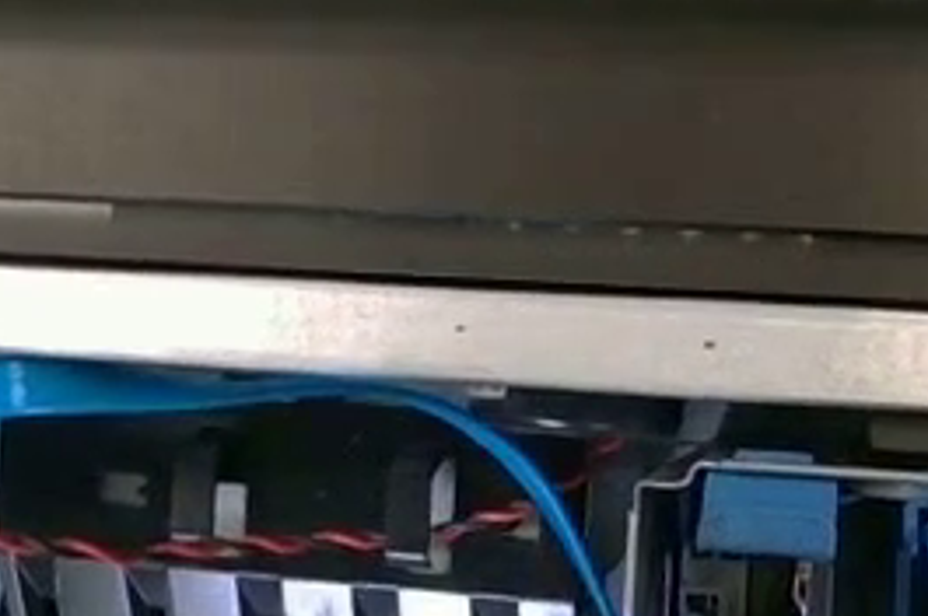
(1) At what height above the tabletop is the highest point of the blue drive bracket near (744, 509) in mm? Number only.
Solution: 163
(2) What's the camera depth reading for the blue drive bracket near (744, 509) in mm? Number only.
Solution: 166
